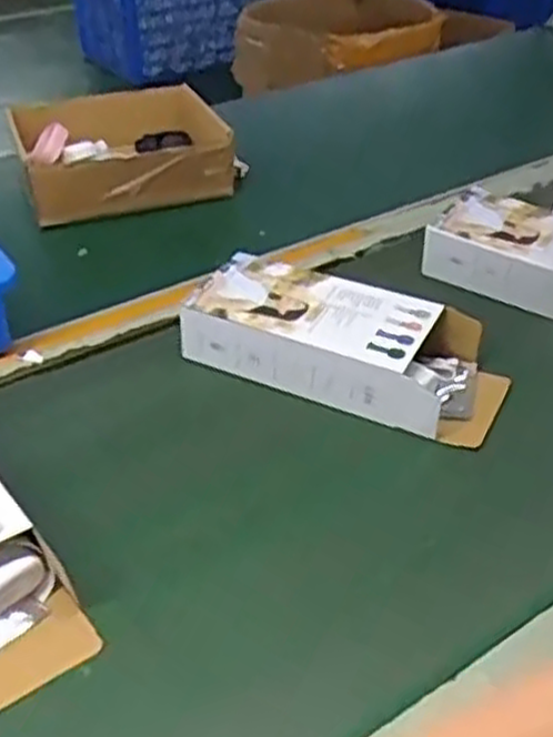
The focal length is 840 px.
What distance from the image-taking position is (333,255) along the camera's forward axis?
0.815 meters

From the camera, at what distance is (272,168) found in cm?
159.4

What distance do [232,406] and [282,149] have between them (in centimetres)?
100.1

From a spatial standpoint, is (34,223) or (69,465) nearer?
(69,465)

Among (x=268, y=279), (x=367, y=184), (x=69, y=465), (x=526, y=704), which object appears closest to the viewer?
(x=526, y=704)

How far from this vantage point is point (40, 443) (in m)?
0.621

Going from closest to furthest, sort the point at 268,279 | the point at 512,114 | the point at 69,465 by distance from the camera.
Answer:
the point at 69,465
the point at 268,279
the point at 512,114

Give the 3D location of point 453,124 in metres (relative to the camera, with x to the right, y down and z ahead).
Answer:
(0.288, -0.393, 1.387)

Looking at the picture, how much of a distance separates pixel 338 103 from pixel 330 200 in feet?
0.743

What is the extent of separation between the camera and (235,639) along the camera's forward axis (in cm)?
58.9

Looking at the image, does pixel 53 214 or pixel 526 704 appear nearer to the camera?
pixel 526 704

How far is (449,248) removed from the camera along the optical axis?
30.00 inches

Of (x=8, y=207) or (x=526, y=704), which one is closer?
(x=526, y=704)

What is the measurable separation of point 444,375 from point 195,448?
0.204 metres

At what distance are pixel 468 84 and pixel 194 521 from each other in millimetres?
969

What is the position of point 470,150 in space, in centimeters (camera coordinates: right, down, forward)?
(32.3, -36.2, 142.1)

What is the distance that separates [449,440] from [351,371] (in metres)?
0.089

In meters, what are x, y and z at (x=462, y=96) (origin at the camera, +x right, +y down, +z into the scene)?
(0.289, -0.420, 1.330)

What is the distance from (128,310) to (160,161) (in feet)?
0.649

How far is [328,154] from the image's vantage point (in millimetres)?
1535

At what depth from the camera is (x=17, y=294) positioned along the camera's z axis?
2.985 feet

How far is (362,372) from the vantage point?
61.9cm

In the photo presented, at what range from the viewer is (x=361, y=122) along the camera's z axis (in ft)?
4.736
